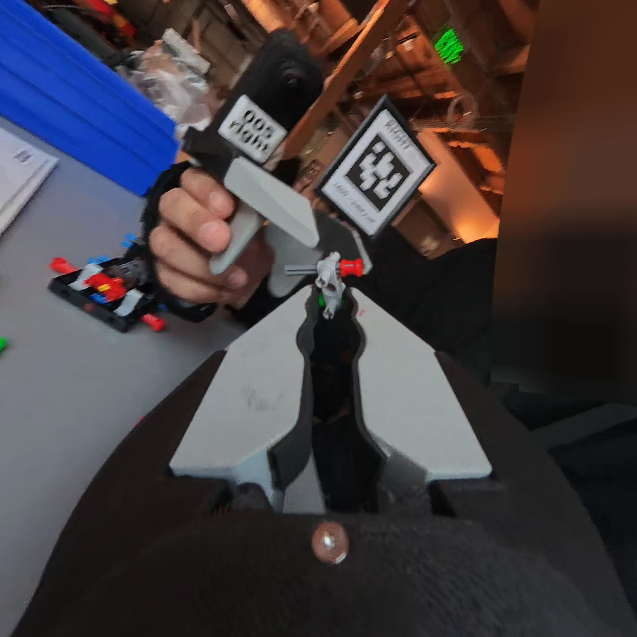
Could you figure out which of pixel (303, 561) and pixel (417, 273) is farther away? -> Pixel (417, 273).
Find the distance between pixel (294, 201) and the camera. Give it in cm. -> 13.9 cm.
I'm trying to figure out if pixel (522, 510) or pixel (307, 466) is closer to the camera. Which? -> Pixel (522, 510).
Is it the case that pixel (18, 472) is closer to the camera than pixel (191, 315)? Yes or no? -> Yes.
